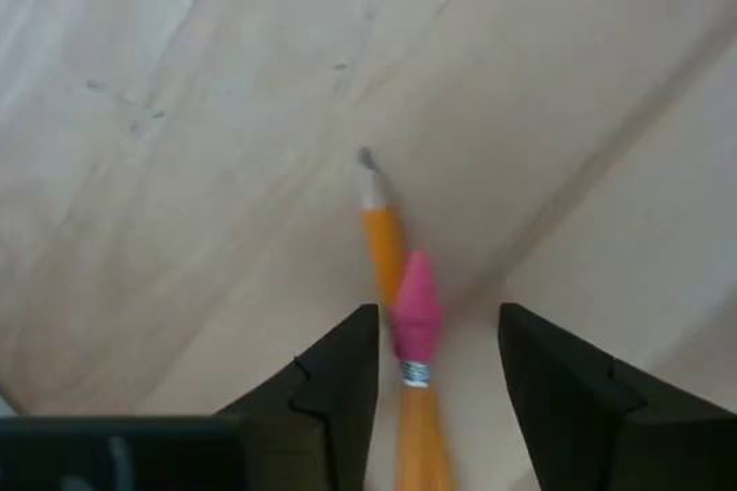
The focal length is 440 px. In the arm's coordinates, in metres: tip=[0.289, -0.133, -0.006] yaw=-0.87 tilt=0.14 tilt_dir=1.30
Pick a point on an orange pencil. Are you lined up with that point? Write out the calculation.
Orange pencil: pixel (419, 408)
Going straight down, the gripper lands at: (441, 326)
Gap right in the picture ≈ -0.006 m
Gap up in the picture ≈ -0.022 m
Picture right, in the arm's axes = (cos(yaw), sin(yaw)) = (cos(-0.87), sin(-0.87)) = (0.645, -0.764)
Picture up, in the arm's axes = (-sin(yaw), cos(yaw)) = (0.764, 0.645)
Move = gap right × picture right + gap up × picture up = -0.006 × (0.645, -0.764) + (-0.022) × (0.764, 0.645) = (-0.021, -0.010) m
New position = tip + move = (0.289, -0.133) + (-0.021, -0.010) = (0.268, -0.143) m
Length of the move = √((-0.021)² + (-0.010)²) = 0.023 m
Lined up (within 0.02 m)? 0.023 ≥ 0.02, so no
